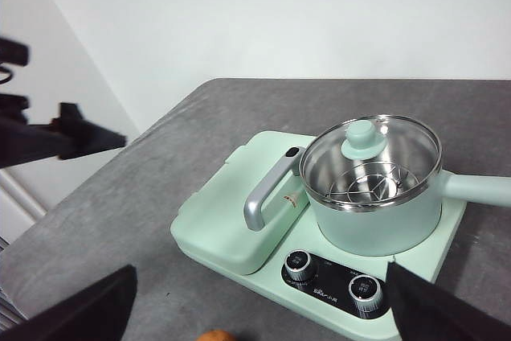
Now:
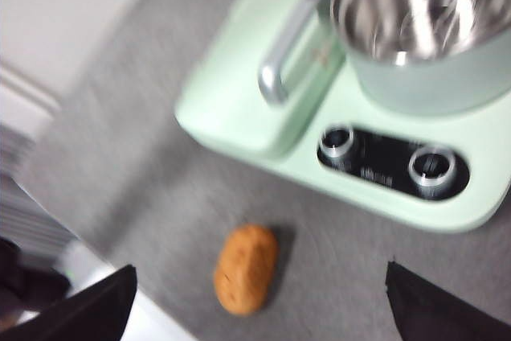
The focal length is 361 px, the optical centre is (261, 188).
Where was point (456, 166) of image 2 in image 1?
[382, 290]
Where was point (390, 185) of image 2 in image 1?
[335, 304]
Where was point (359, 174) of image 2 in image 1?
[312, 294]
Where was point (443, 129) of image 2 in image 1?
[375, 264]
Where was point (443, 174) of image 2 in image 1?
[372, 297]
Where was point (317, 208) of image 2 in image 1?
[277, 322]
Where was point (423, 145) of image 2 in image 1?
[360, 273]
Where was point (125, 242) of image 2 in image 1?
out of view
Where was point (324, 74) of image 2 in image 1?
[292, 213]
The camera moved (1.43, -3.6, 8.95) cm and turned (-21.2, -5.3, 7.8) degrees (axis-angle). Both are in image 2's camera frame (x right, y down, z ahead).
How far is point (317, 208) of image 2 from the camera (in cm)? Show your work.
Match in image 1: (277, 322)
Lens distortion: small
Without the rotation = (277, 322) rotated by (21.2, 5.3, -7.8) degrees = (317, 178)
Shift in y = 178 − 208 = -30 px
Pixels from centre = 178 − 188 = -10 px
Depth = (focal length × move down − pixels from centre × move ahead) ÷ shift = (361 × (-3.6) − (-10) × 8.95) ÷ (-30) = (-1299.6 − (-89.5)) ÷ (-30) = -1210.1 ÷ (-30) = 40.3 cm
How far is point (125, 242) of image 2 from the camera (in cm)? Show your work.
Match in image 1: out of view, so can't triangulate
Estimated depth ≈ 52.4 cm
